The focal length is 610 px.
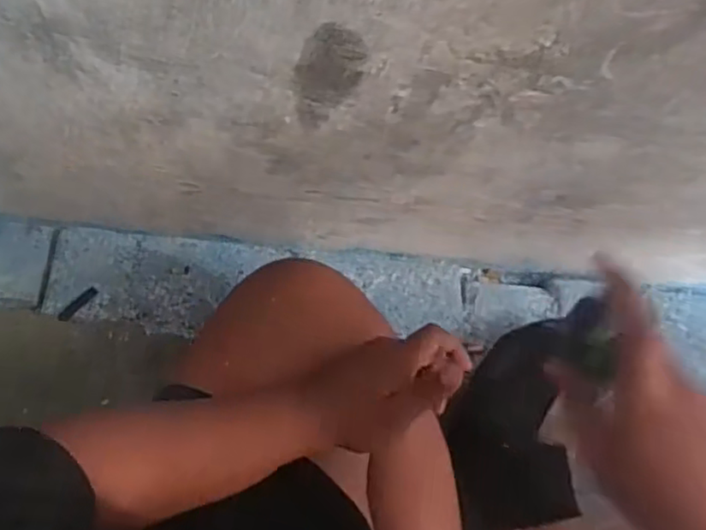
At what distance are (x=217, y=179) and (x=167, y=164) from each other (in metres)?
0.06

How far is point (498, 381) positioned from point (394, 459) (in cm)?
20.9

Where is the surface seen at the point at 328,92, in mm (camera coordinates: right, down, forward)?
(-22, -138, 482)

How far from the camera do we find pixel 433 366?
0.55m

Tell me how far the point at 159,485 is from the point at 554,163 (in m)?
0.43

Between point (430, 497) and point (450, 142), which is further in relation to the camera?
point (430, 497)

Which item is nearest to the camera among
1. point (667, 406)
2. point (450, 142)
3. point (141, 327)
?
point (667, 406)

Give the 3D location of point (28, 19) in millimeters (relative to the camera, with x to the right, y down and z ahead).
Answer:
(-235, -178, 388)

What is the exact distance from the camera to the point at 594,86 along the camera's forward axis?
480 mm

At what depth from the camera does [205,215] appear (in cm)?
70.7

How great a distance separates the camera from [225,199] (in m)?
0.68

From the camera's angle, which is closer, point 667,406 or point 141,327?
point 667,406

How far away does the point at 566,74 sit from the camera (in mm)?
465

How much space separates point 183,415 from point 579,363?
31.5cm

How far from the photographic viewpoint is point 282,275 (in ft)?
2.15

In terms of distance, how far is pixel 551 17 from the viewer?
41.0cm

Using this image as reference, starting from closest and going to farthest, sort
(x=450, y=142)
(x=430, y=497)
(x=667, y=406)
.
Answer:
(x=667, y=406), (x=450, y=142), (x=430, y=497)

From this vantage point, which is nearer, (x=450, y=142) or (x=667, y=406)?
(x=667, y=406)

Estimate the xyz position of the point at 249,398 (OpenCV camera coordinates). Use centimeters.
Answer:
(-9.7, 11.6, 56.3)

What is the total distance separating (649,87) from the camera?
0.48m

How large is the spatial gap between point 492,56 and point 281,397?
33.2cm

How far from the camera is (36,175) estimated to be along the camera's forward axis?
0.63 metres

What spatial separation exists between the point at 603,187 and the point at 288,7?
37.8 centimetres
